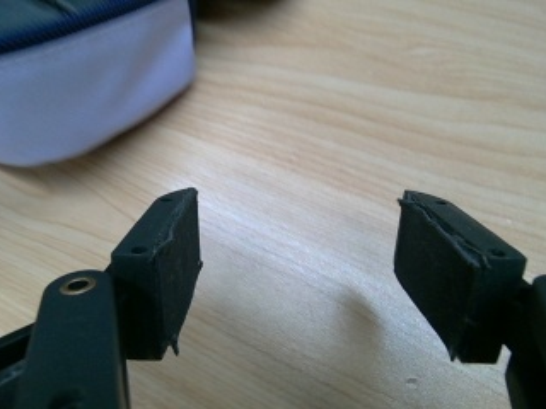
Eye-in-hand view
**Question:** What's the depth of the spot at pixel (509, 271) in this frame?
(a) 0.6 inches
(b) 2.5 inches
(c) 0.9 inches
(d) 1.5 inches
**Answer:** b

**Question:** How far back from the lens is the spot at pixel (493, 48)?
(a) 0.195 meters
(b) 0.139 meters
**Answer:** a

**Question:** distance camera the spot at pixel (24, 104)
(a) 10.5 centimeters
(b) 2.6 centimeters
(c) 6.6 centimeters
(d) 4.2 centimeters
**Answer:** a

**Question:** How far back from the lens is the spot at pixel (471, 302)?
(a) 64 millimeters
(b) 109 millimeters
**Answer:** a

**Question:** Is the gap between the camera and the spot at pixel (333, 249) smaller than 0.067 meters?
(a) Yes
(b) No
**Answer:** b

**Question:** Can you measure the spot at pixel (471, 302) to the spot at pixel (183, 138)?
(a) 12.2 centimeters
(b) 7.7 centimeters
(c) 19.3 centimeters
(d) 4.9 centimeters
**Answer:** a

